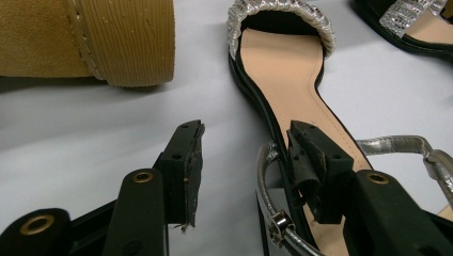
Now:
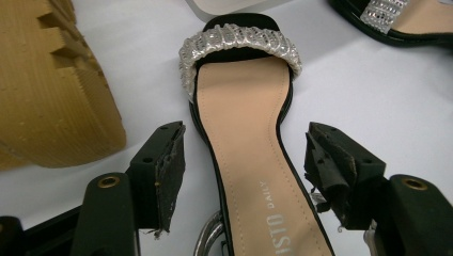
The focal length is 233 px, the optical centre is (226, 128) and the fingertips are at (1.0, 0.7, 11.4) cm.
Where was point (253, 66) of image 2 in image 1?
[290, 40]
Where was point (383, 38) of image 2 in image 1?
[397, 43]
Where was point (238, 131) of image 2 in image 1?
[282, 85]
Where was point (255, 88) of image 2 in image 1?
[293, 56]
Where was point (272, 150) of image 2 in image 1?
[316, 104]
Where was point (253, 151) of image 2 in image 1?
[298, 101]
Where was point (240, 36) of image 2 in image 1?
[291, 0]
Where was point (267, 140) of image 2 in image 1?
[309, 96]
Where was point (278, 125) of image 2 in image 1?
[316, 88]
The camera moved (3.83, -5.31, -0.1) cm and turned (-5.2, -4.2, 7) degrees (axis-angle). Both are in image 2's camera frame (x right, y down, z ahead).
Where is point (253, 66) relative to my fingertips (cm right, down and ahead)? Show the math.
Same point in image 1: (290, 40)
Lens distortion: small
Without the rotation = (290, 40) rotated by (5.2, 4.2, -7) degrees = (298, 4)
Parallax in y = 4 − 66 = -62 px
Pixels from centre = 4 − 128 = -124 px
Depth = (focal length × move down − pixels from centre × move ahead) / parallax = (233 × (-5.31) − (-124) × (-0.1)) / (-62) = (-1237.23 − 12.4) / (-62) = -1249.63 / (-62) = 20.2 cm
Right of the camera = (x − centre x) × depth / focal length = (253 − 226) × 20.2 / 233 = 2.3 cm
Down from the camera = (y − centre y) × depth / focal length = (66 − 128) × 20.2 / 233 = -5.4 cm
From the fingertips = (right, down, depth) − fingertips = (2.3, -5.4, 20.2) − (1.0, 0.7, 11.4) = (1.3, -6.1, 8.8) cm
Between the fingers? no
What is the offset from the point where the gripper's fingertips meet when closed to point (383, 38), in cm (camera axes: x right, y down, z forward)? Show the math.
Same point in image 1: (397, 43)
Lens distortion: small
Without the rotation = (397, 43) rotated by (5.2, 4.2, -7) degrees = (419, -12)
Parallax in y = -12 − 38 = -50 px
Pixels from centre = -12 − 128 = -140 px
Depth = (focal length × move down − pixels from centre × move ahead) / parallax = (233 × (-5.31) − (-140) × (-0.1)) / (-50) = (-1237.23 − 14) / (-50) = -1251.23 / (-50) = 25.0 cm
Right of the camera ≈ 17.0 cm
Down from the camera ≈ -9.7 cm
From the fingertips = (right, down, depth) − fingertips = (17.0, -9.7, 25.0) − (1.0, 0.7, 11.4) = (16.0, -10.4, 13.6) cm
Between the fingers? no
